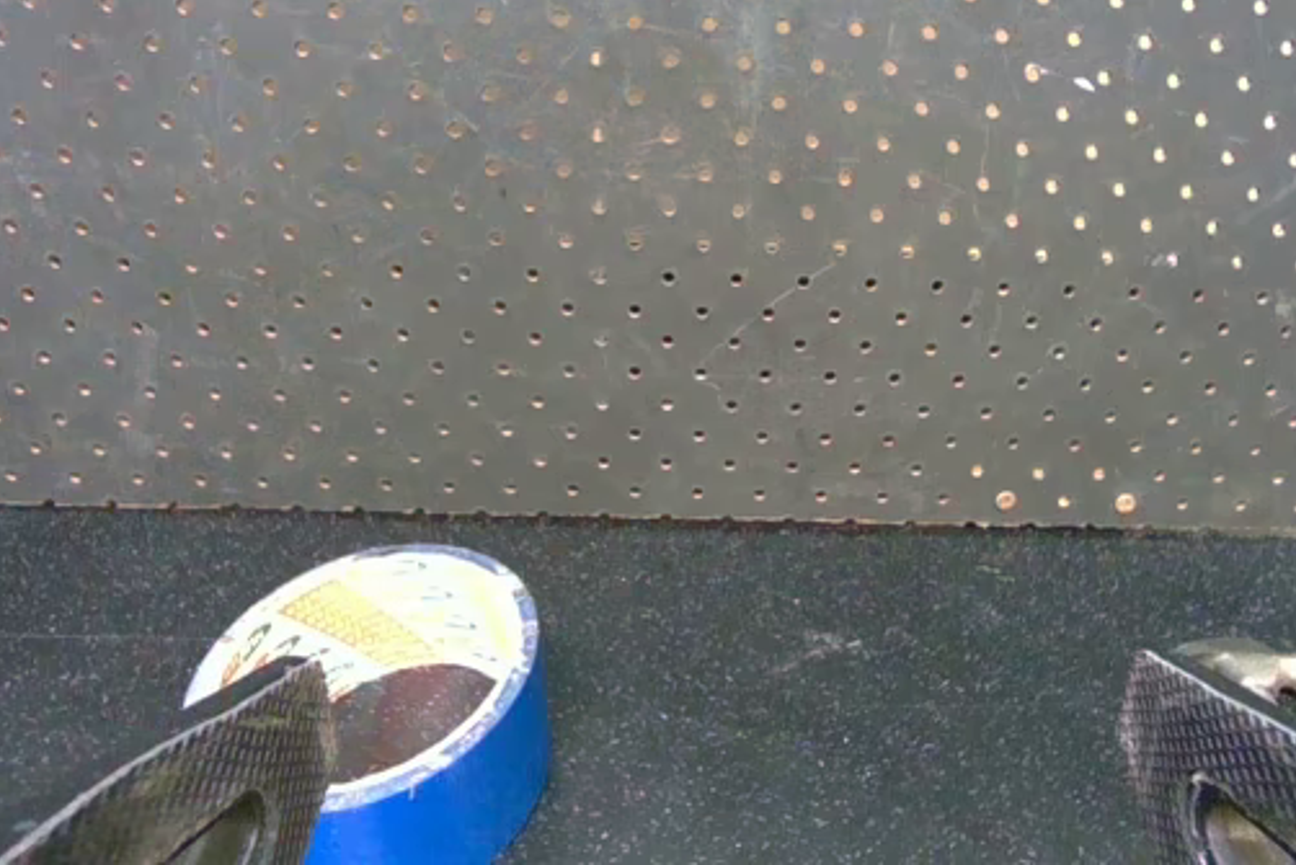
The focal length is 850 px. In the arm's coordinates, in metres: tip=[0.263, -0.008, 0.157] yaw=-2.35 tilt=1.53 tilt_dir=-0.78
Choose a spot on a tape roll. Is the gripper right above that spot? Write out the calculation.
Tape roll: pixel (385, 695)
Going straight down, the gripper lands: below the image
Gap right in the image ~ -0.109 m
Gap up in the image ~ 0.117 m
Image right, in the arm's axes = (cos(yaw), sin(yaw)) = (cos(-2.35), sin(-2.35)) = (-0.703, -0.711)
Image up, in the arm's axes = (-sin(yaw), cos(yaw)) = (0.711, -0.703)
Move = gap right * image right + gap up * image up = -0.109 * (-0.703, -0.711) + 0.117 * (0.711, -0.703) = (0.160, -0.005) m
Goal = tip + move = (0.263, -0.008) + (0.160, -0.005) = (0.423, -0.013) m
Distance to move = sqrt(0.160**2 + (-0.005)**2) = 0.160 m
Lined up (within 0.02 m)? 0.160 >= 0.02, so no
